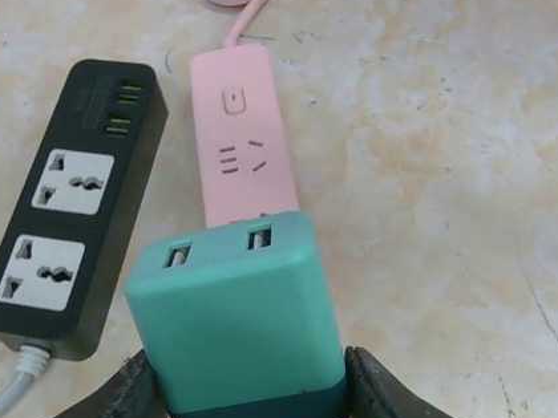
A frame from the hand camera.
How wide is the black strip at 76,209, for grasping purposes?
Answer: 5.5 cm
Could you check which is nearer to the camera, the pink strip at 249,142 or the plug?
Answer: the plug
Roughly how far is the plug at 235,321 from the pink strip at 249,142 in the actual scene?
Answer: 18.7 cm
